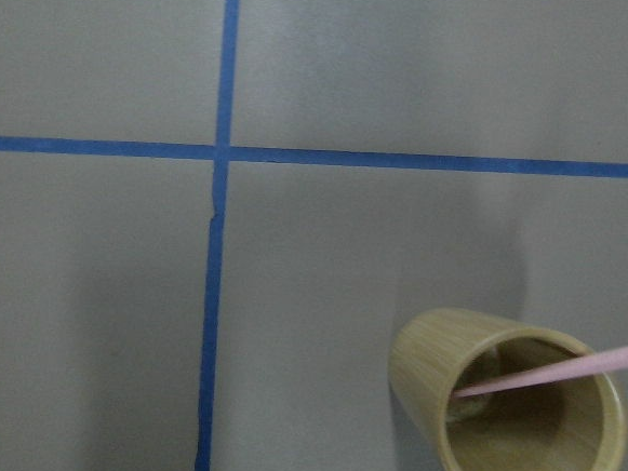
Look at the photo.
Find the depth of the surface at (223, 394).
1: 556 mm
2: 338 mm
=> 2
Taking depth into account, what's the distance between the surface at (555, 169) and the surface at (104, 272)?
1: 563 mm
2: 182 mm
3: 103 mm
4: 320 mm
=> 4
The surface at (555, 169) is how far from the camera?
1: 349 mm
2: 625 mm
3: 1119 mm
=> 1
